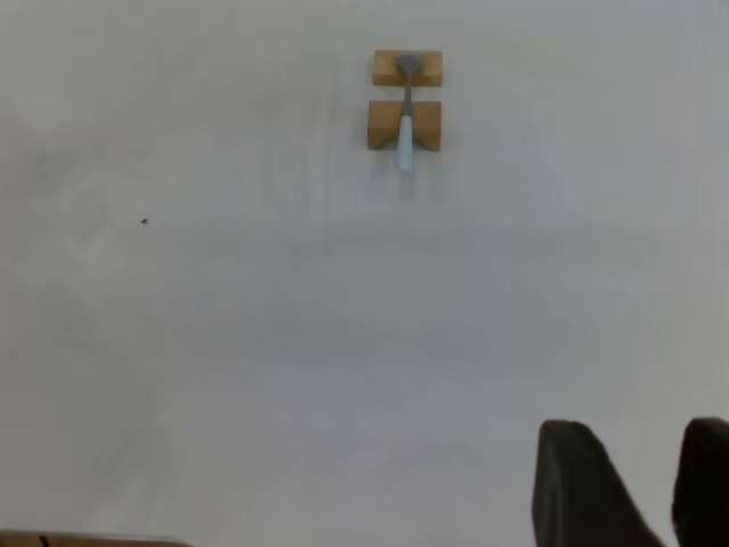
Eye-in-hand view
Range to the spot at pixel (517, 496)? 46.4 centimetres
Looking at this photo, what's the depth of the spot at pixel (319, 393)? 49.8 centimetres
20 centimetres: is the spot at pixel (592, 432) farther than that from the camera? Yes
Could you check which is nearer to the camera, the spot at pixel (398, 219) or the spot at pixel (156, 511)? The spot at pixel (156, 511)
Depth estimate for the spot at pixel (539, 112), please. 61.2 centimetres
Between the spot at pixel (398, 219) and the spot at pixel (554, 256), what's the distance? 12.7 centimetres
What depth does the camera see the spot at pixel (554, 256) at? 54.7 centimetres
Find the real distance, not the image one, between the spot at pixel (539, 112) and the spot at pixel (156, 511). 44.5 centimetres
